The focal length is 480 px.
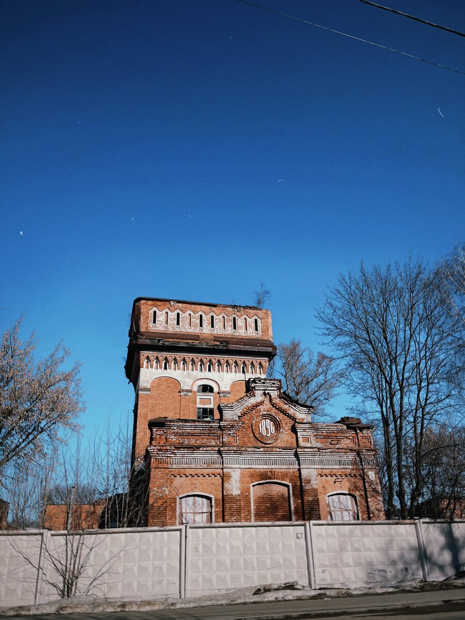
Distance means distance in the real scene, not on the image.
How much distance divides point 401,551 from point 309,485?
613 centimetres

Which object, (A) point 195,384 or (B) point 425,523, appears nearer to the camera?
(B) point 425,523

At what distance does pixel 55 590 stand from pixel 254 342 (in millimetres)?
20272

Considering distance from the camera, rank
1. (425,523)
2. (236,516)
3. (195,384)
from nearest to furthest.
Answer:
(425,523) < (236,516) < (195,384)

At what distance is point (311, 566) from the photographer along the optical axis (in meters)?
10.5

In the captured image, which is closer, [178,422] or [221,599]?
[221,599]

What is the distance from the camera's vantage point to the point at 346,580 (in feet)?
34.9

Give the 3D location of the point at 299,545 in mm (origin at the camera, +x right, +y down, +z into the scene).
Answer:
(1471, 5207, 10672)

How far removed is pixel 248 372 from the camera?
28.2 metres

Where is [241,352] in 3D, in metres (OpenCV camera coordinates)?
(0.55, 2.48, 28.52)

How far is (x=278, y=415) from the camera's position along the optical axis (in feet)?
60.4

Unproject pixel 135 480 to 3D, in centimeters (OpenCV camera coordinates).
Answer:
(-333, 587, 1667)

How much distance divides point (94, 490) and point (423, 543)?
886 cm

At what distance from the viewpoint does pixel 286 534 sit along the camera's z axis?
10727 mm

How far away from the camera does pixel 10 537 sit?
9758mm

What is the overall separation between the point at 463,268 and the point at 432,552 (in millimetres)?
11132

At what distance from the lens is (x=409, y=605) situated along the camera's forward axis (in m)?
8.42

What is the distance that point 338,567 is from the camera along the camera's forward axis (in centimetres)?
1070

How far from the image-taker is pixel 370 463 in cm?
1809

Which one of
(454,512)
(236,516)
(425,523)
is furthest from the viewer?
(454,512)

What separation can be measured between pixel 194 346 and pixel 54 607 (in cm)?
1912

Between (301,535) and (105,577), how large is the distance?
426 centimetres

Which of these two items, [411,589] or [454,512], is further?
[454,512]
